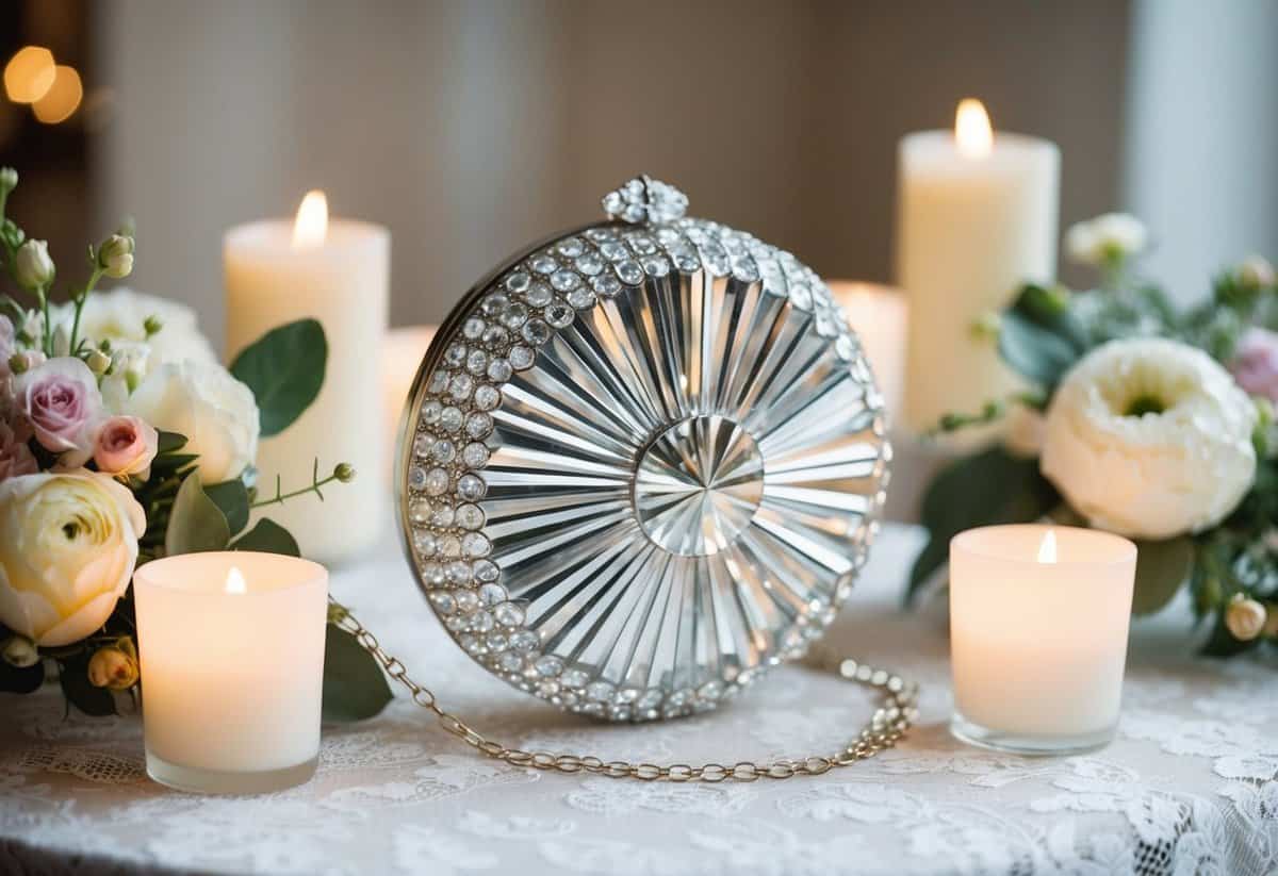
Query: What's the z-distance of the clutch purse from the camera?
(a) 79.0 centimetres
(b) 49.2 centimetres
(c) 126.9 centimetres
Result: (a) 79.0 centimetres
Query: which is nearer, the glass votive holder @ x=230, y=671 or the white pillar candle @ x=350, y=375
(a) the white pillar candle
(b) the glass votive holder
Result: (b) the glass votive holder
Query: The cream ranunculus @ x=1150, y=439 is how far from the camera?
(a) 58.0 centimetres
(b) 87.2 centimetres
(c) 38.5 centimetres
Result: (b) 87.2 centimetres
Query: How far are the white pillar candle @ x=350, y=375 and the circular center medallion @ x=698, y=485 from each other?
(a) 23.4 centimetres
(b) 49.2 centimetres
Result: (a) 23.4 centimetres
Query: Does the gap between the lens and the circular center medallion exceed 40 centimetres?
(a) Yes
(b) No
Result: (a) Yes
